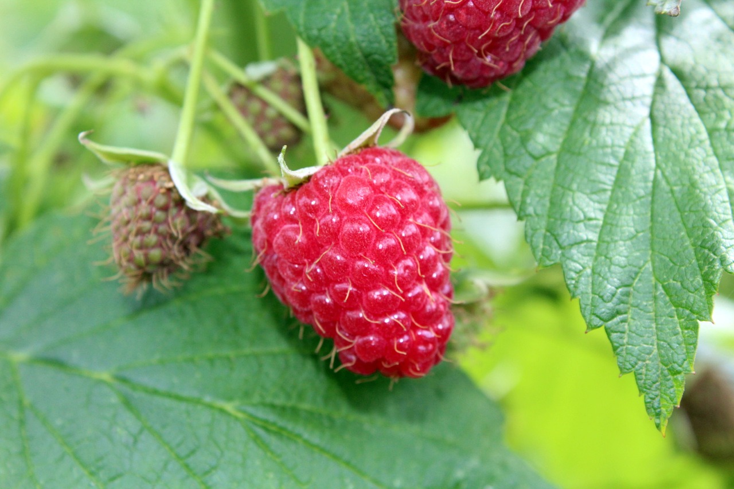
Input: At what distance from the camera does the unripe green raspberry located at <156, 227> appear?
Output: 11.4 centimeters.
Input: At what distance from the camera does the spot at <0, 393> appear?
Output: 12.5 centimeters.
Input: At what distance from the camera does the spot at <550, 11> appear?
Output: 10.7 centimeters.
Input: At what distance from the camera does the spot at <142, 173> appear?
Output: 11.5 centimeters.
